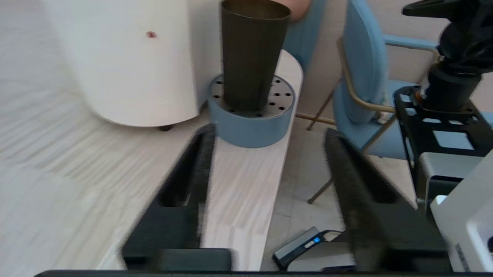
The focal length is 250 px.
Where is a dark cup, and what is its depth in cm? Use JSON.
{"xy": [254, 18], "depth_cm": 24.2}
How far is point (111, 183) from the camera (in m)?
0.30
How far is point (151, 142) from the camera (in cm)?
35.4
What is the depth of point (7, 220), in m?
0.26
